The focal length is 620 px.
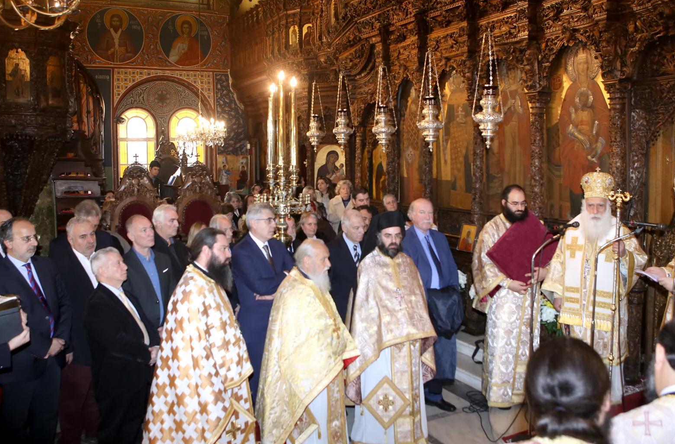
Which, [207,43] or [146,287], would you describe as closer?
[146,287]

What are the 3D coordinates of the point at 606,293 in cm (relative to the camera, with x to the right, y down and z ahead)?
(203, 54, 462)

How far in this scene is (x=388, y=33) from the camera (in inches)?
393

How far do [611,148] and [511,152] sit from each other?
197cm

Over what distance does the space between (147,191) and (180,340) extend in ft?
18.0

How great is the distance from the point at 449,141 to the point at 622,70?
344 cm

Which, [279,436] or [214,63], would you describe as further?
[214,63]

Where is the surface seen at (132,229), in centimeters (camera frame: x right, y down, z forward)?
(-145, 5, 448)

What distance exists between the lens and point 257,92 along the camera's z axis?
19737 mm

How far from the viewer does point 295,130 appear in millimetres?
4416

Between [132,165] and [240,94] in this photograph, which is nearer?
[132,165]

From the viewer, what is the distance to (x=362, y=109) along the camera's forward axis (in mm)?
11206

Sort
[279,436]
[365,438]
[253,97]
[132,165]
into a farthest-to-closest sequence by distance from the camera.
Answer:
[253,97] > [132,165] > [365,438] > [279,436]

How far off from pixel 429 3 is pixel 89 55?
1422 cm

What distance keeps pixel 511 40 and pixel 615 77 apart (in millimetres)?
1616

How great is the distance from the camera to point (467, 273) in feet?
24.4

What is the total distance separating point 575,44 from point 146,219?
502 centimetres

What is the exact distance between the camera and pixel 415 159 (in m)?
10.2

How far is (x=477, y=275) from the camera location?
17.2 ft

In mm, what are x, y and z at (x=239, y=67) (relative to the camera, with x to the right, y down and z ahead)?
(-3163, -5016, 20296)

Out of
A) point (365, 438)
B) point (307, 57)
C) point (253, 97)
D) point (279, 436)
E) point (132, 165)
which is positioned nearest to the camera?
point (279, 436)

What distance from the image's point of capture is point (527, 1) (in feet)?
23.1

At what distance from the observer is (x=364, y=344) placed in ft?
13.8
